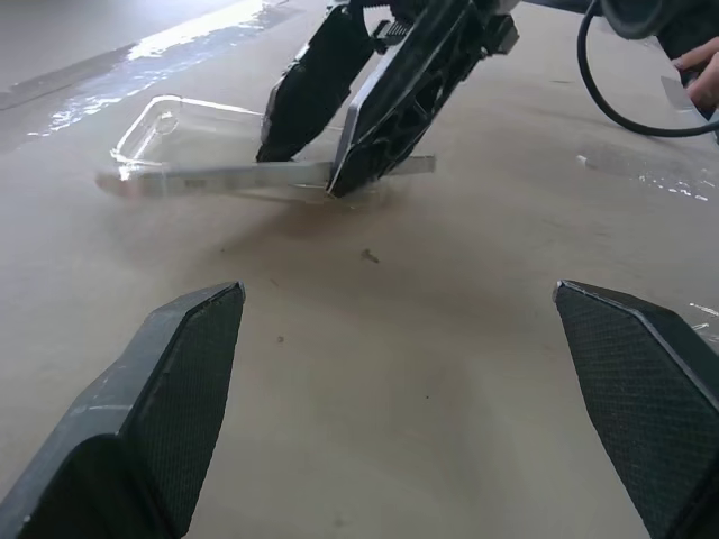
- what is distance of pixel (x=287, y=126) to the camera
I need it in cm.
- 19.0 centimetres
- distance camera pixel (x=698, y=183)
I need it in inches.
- 9.8 inches
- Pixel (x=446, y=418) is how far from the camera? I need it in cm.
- 12.7 centimetres
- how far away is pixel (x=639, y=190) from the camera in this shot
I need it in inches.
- 9.3 inches
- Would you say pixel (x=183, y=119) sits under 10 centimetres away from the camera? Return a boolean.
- false
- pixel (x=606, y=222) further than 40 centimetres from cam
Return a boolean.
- false
